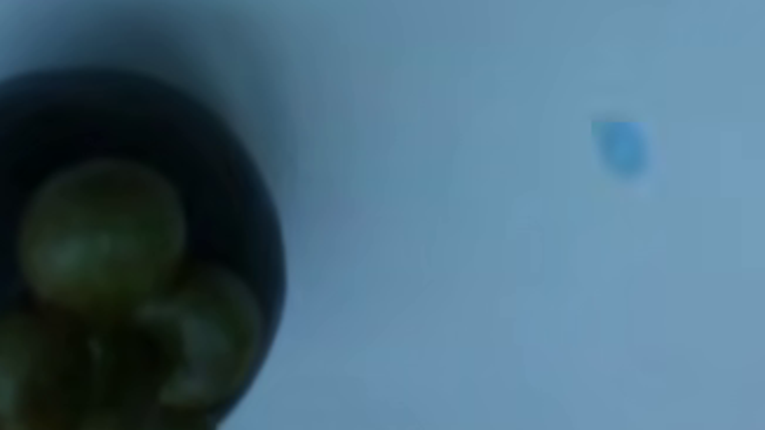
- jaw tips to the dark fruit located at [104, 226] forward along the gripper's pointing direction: 6.7 cm.
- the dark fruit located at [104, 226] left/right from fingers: Left: 2.0 cm.
